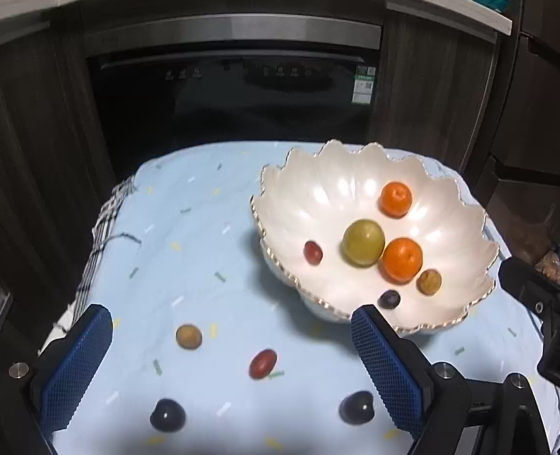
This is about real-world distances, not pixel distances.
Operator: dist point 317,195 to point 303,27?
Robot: 12.7 inches
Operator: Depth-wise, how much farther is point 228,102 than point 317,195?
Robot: 6.5 inches
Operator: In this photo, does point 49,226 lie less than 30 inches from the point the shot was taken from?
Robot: yes
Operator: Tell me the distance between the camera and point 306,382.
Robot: 9.3 inches
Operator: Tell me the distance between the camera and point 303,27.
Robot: 18.3 inches
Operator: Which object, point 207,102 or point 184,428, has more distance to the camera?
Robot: point 207,102
